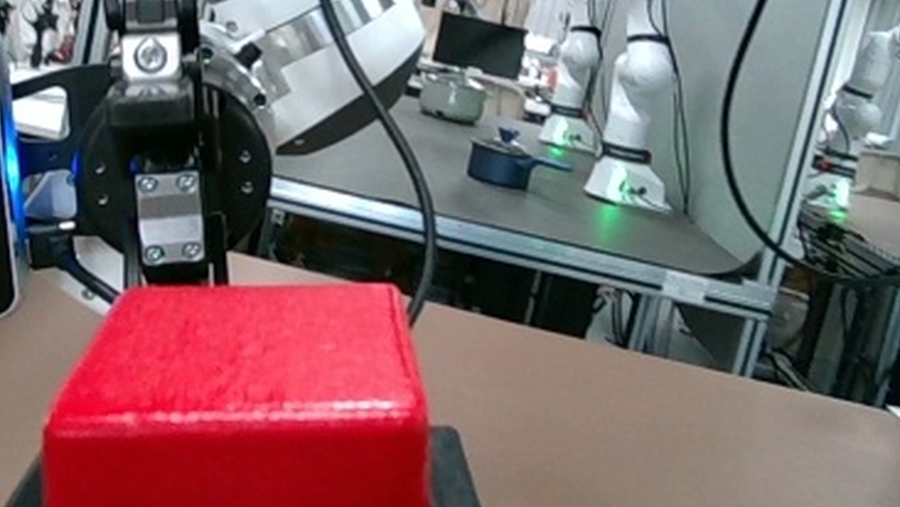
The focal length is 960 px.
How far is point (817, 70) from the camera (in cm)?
179.9
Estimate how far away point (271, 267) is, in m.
1.14
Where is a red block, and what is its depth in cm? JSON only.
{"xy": [237, 439], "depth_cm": 11.7}
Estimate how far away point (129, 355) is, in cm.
13.5
